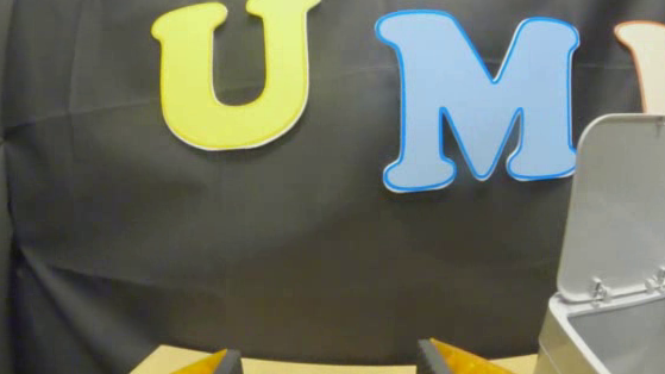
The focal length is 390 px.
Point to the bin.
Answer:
(660,347)

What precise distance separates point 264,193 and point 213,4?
44.2 cm

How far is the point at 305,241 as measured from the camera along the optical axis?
0.680 m

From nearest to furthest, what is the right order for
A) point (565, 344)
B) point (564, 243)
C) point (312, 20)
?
point (565, 344) → point (564, 243) → point (312, 20)

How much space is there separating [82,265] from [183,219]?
330 millimetres

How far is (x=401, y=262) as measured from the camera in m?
0.667

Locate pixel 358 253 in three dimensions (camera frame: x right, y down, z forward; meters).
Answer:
(0.047, 0.135, 0.673)

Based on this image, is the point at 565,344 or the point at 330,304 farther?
the point at 330,304

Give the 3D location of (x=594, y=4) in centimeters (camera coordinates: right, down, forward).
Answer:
(55.8, -43.4, 57.6)

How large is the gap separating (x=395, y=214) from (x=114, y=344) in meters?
0.768

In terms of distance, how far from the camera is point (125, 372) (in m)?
0.774

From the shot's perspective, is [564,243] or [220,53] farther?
[220,53]

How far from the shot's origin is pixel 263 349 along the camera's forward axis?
28.22 inches

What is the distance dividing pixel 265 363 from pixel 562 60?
0.900 metres

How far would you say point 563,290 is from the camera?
13.61 inches

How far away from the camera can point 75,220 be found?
0.730 m

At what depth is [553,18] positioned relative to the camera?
1.950 feet

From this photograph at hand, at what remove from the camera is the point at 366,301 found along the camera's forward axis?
2.238ft
